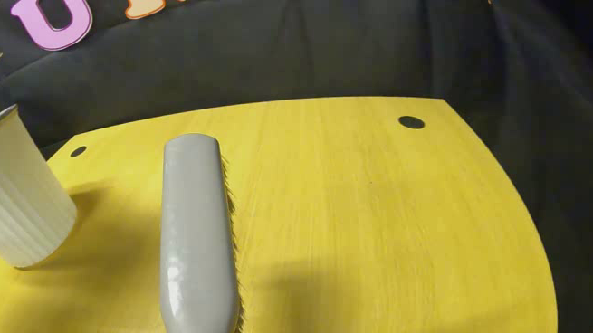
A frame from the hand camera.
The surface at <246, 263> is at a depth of 10.4 inches.
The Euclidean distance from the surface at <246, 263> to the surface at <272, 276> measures 1.2 inches.
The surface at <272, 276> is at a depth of 9.9 inches.
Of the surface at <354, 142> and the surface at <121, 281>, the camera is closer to the surface at <121, 281>.
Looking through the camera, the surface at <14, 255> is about 8.9 inches away.
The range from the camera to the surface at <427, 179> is 14.4 inches.
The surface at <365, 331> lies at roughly 8.1 inches from the camera.
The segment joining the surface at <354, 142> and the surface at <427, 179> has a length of 4.9 inches.
